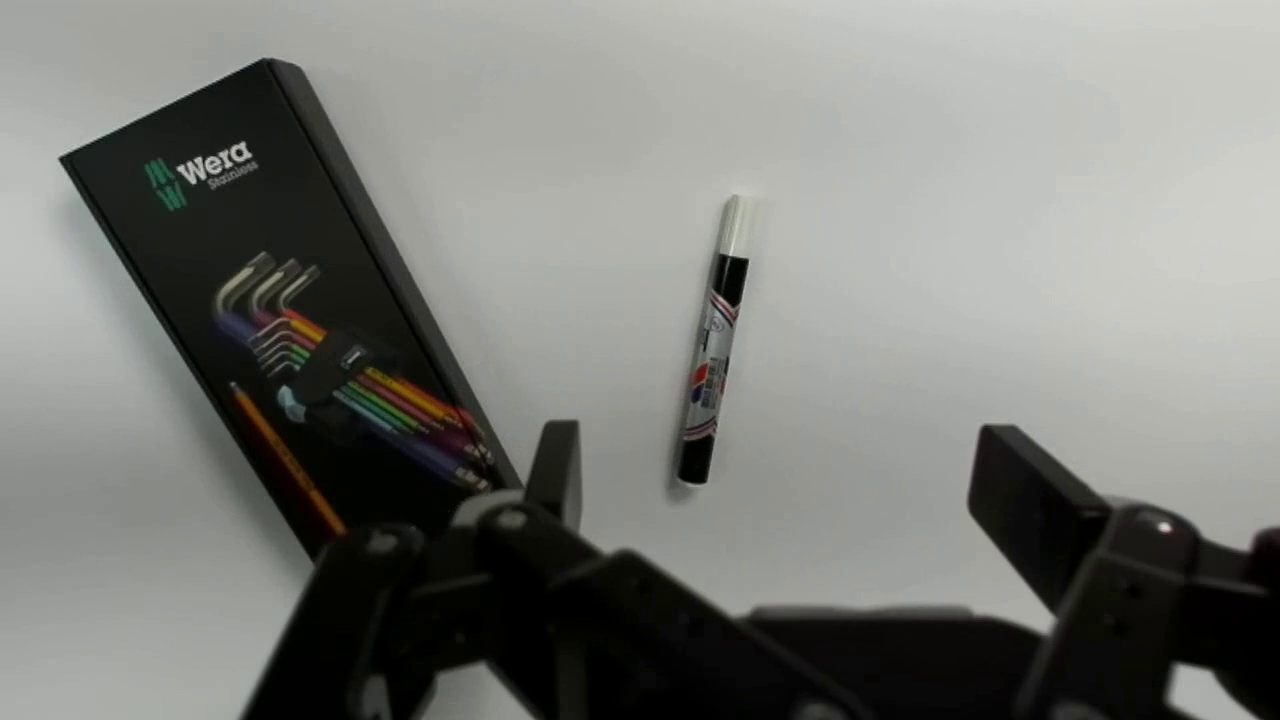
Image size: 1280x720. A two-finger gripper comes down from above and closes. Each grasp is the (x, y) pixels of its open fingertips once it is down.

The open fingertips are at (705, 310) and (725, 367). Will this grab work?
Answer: No

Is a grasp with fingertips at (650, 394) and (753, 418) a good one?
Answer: Yes

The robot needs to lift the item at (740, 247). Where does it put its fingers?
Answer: [[677, 338], [749, 349]]

